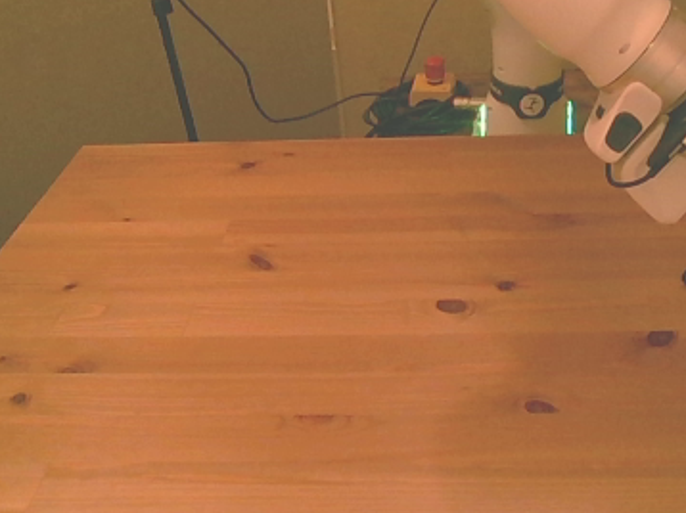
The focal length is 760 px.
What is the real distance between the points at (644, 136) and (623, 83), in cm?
5.0
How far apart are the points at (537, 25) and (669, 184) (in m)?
0.17
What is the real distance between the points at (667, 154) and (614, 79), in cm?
7.9
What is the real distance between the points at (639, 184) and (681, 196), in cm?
3.8
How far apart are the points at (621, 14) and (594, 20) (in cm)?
2.1
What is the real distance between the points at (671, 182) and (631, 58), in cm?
11.7
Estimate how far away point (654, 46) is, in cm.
56.9
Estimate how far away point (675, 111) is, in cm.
60.3
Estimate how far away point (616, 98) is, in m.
0.60
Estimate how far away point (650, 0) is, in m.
0.58
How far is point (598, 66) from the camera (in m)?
0.59
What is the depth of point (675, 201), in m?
0.63
